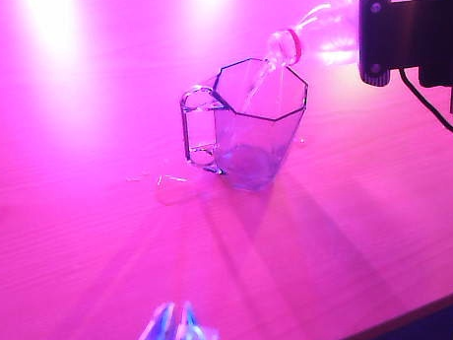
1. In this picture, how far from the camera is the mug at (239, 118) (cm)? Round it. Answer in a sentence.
The distance between the lens and the mug at (239, 118) is 36 centimetres.
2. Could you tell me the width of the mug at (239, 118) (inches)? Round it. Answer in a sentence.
To fit around the mug at (239, 118), the fingers should spread 4 inches.
